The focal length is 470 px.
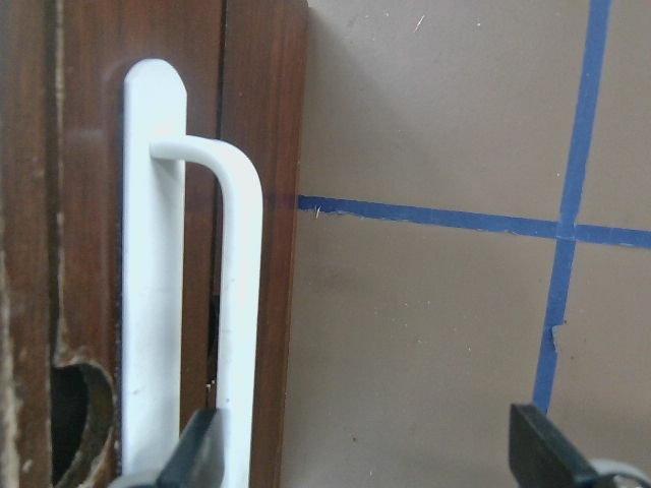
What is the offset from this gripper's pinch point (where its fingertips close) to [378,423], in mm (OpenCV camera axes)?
(20, 59, 146)

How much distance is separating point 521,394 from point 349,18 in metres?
0.248

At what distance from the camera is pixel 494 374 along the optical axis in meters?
0.284

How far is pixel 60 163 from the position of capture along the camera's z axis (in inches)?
4.43

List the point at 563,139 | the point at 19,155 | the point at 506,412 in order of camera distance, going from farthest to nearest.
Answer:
the point at 506,412, the point at 563,139, the point at 19,155

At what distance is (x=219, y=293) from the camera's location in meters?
0.198

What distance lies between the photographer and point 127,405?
14.2 cm

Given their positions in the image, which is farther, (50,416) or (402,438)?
(402,438)

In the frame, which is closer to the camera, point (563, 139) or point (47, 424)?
point (47, 424)

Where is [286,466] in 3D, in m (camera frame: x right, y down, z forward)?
(-0.031, 0.156, 0.326)

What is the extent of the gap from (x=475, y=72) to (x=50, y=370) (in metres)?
0.249

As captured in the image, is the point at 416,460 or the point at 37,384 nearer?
the point at 37,384

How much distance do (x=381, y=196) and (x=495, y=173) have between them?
0.067 metres

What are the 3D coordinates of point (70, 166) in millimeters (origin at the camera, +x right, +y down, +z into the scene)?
(-64, -18, 116)

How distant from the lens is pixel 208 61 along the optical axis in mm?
172

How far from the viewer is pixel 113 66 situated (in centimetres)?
12.6

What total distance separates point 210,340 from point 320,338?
0.404 feet

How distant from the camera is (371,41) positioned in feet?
0.915

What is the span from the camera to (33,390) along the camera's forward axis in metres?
0.113

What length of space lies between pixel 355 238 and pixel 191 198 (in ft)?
0.468

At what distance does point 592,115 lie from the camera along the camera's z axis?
25.4 centimetres

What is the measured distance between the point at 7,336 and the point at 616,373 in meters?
0.290

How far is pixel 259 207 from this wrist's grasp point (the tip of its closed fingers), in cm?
7.9

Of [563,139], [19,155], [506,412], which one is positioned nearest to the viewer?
[19,155]

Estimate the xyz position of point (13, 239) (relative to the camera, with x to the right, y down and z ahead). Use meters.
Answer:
(-0.070, 0.000, 0.103)

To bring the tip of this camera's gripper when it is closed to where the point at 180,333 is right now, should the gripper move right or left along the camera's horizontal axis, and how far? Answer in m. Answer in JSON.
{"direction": "left", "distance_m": 0.064}

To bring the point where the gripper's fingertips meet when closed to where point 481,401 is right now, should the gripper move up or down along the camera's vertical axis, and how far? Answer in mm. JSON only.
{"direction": "down", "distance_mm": 38}
